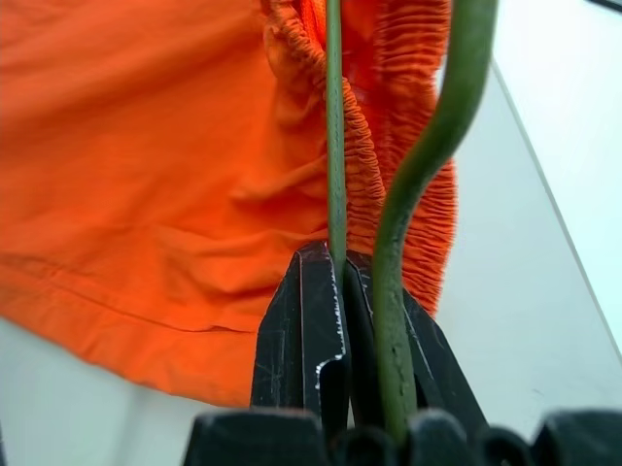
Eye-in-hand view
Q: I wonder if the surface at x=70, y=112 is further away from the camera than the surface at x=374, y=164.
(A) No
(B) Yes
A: B
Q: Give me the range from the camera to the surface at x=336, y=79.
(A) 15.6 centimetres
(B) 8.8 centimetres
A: B
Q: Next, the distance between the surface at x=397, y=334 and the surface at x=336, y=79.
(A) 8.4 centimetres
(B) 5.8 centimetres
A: B
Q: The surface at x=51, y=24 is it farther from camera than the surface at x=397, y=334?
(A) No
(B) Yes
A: B
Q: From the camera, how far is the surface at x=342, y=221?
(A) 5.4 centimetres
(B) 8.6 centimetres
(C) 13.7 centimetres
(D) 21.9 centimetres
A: B
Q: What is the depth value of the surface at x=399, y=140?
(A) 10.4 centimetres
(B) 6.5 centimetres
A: A
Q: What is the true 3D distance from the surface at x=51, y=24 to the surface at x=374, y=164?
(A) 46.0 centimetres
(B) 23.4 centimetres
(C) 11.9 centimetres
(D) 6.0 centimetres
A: B
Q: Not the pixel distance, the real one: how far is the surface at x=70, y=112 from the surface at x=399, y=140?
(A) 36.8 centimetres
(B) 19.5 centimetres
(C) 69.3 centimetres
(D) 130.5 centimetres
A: B
